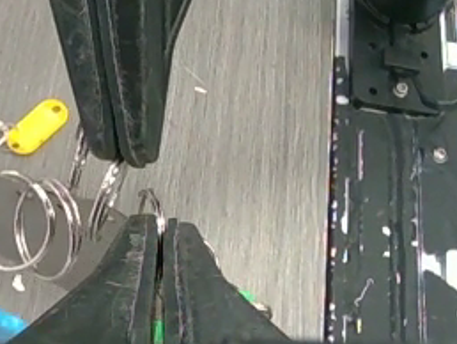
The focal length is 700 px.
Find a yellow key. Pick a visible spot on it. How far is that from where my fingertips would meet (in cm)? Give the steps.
Where the fingertips would meet: at (154, 231), depth ≈ 14.9 cm
Yellow key: at (48, 114), depth ≈ 47.3 cm
Forward = object depth − fingertip depth = 47.3 − 14.9 = 32.4 cm
Right of the fingertips ≈ -7.7 cm
Down from the fingertips ≈ -4.3 cm
Total distance = √(forward² + right² + down²) = √(32.4² + (-7.7)² + (-4.3)²) = 33.6 cm
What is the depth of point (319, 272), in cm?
44.8
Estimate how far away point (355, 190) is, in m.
0.48
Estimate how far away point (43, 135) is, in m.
0.47
